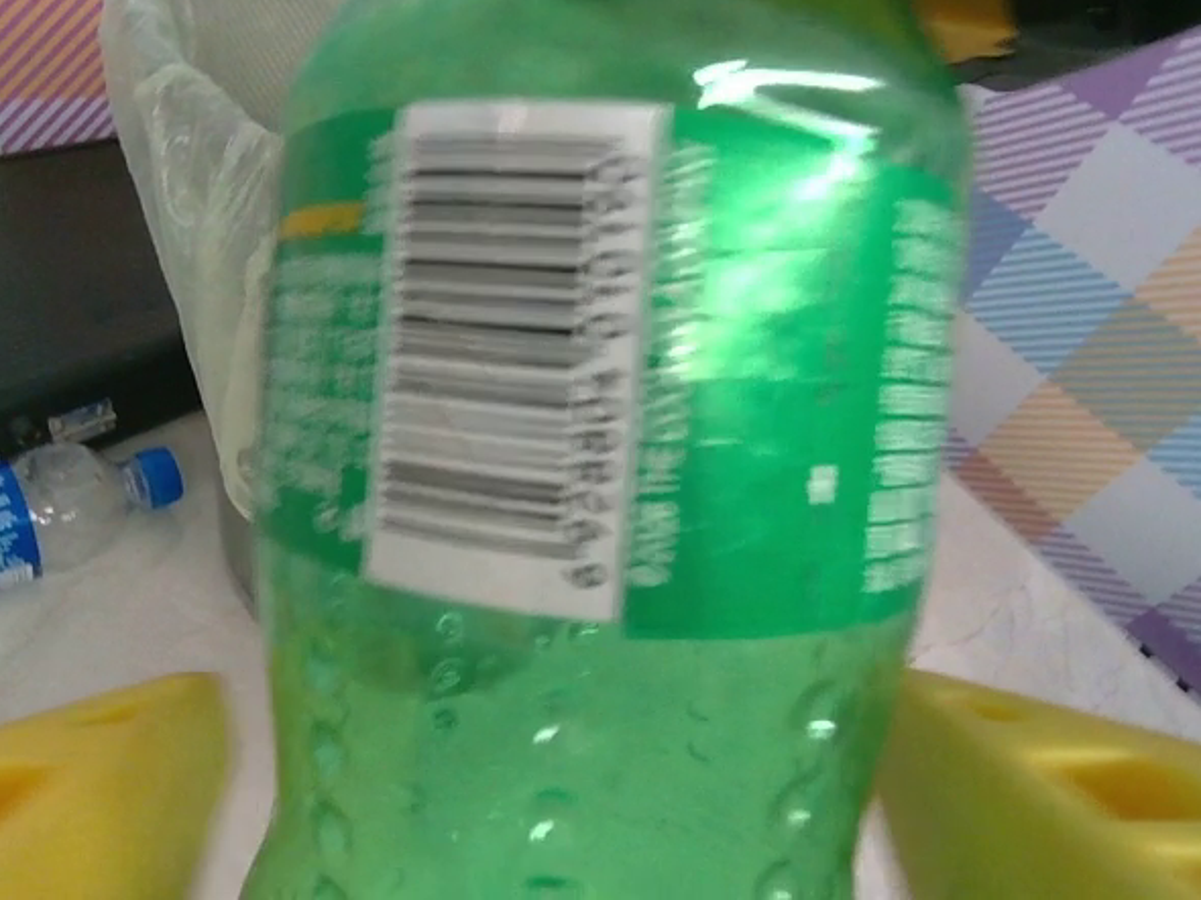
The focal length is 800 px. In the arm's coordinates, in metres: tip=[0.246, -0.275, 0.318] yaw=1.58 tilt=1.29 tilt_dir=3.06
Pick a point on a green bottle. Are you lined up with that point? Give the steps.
Green bottle: pixel (591, 432)
Where the gripper would land if lowered straight down: (544, 716)
Error right in the image ≈ -0.009 m, ignoring height (the point only appears right of the landing spot because of the viewpoint)
Error up in the image ≈ 0.003 m
Image right, in the arm's axes = (cos(yaw), sin(yaw)) = (cos(1.58), sin(1.58)) = (-0.009, 1.000)
Image up, in the arm's axes = (-sin(yaw), cos(yaw)) = (-1.000, -0.009)
Move = error right * image right + error up * image up = -0.009 * (-0.009, 1.000) + 0.003 * (-1.000, -0.009) = (-0.003, -0.009) m
Target = tip + move = (0.246, -0.275) + (-0.003, -0.009) = (0.243, -0.284) m
Distance to move = sqrt((-0.003)^2 + (-0.009)^2) = 0.009 m
Lined up (within 0.02 m)? 0.009 < 0.02, so yes
